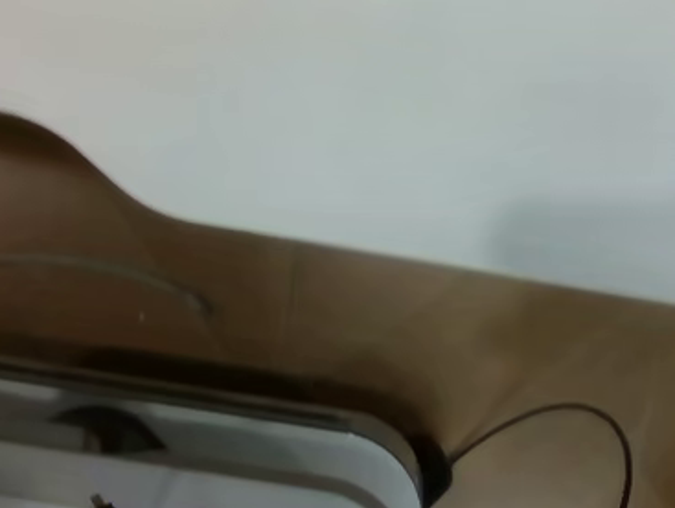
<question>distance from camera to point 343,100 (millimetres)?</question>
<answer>385mm, roughly.</answer>
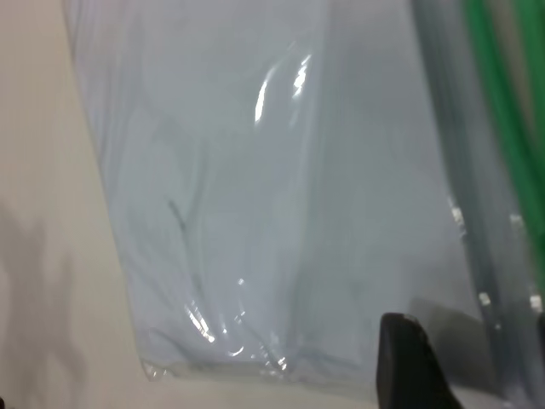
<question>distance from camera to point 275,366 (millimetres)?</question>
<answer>220mm, roughly.</answer>
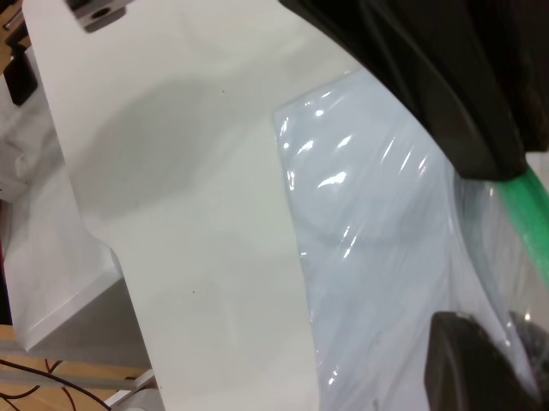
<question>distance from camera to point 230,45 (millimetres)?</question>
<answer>457mm, roughly.</answer>
